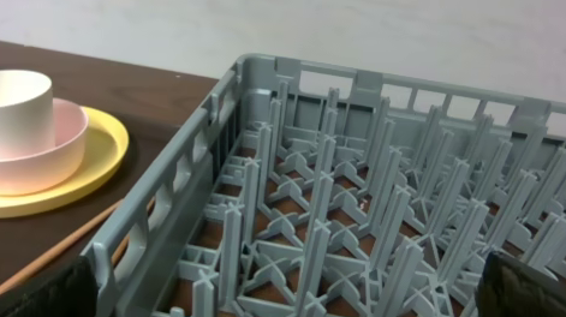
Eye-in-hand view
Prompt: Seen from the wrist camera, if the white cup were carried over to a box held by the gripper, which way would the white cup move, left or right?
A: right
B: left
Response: A

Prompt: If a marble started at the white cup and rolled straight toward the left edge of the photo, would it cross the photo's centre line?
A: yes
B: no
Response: B

